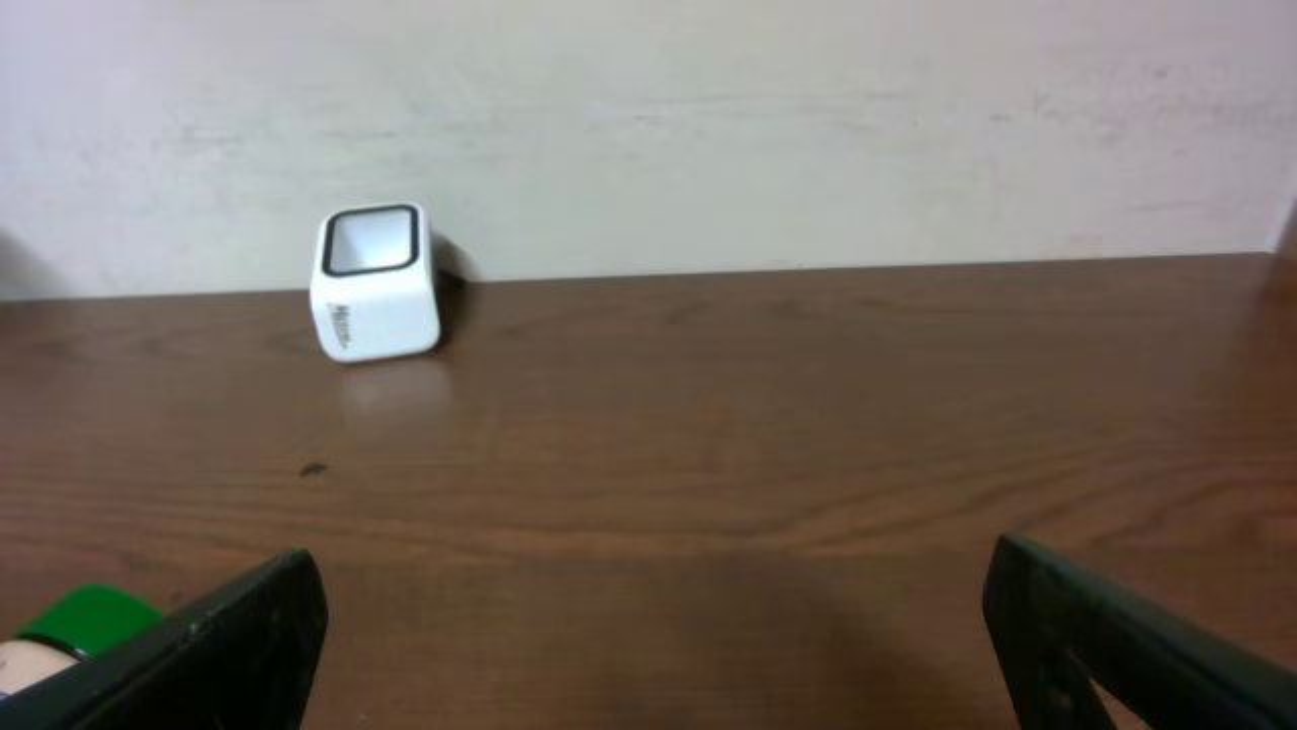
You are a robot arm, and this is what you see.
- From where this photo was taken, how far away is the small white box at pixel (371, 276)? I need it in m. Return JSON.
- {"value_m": 0.471}
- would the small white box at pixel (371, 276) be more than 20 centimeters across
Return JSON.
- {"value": false}
